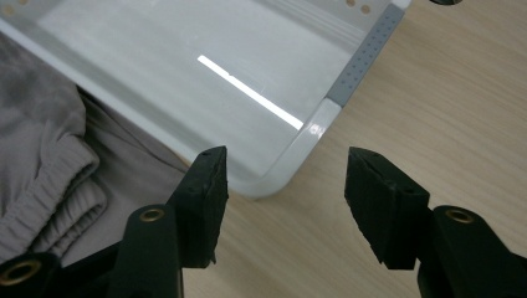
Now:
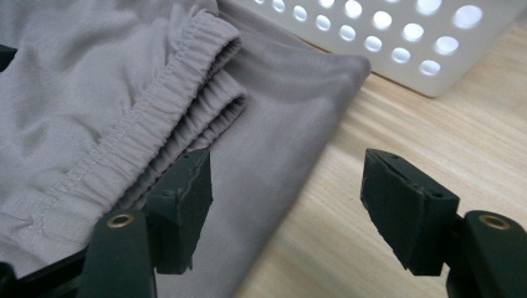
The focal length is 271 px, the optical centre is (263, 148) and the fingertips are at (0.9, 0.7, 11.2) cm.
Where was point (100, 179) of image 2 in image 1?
out of view
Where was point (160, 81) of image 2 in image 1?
[30, 193]
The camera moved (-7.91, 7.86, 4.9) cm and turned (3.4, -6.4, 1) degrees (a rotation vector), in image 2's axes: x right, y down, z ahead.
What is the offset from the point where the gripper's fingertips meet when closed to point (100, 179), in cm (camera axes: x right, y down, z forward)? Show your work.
Match in image 1: out of view, so can't triangulate
Estimated depth ≈ 11.9 cm
Right of the camera = (x − centre x) × depth ÷ focal length = (100 − 263) × 11.9 ÷ 271 = -7.2 cm
Down from the camera = (y − centre y) × depth ÷ focal length = (179 − 148) × 11.9 ÷ 271 = 1.4 cm
Offset = (right, down, depth) − fingertips = (-7.2, 1.4, 11.9) − (0.9, 0.7, 11.2) = (-8.1, 0.7, 0.7) cm
Is that point where the fingertips would close? no
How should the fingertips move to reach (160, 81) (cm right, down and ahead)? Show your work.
Match in image 1: (30, 193)
Lens distortion: small
With the camera's turn undone = (30, 193) rotated by (-3.4, 6.4, -1) degrees = (77, 209)
Disparity in y = 209 − 81 = 128 px
Pixels from centre = 209 − 148 = 61 px
Depth = (focal length × move down − pixels from centre × move ahead) ÷ disparity = (271 × 7.86 − 61 × 4.9) ÷ 128 = (2130.06 − 298.9) ÷ 128 = 1831.16 ÷ 128 = 14.3 cm
Right of the camera = (x − centre x) × depth ÷ focal length = (160 − 263) × 14.3 ÷ 271 = -5.4 cm
Down from the camera = (y − centre y) × depth ÷ focal length = (81 − 148) × 14.3 ÷ 271 = -3.5 cm
Offset = (right, down, depth) − fingertips = (-5.4, -3.5, 14.3) − (0.9, 0.7, 11.2) = (-6.3, -4.2, 3.1) cm
Is that point where the fingertips would close? no
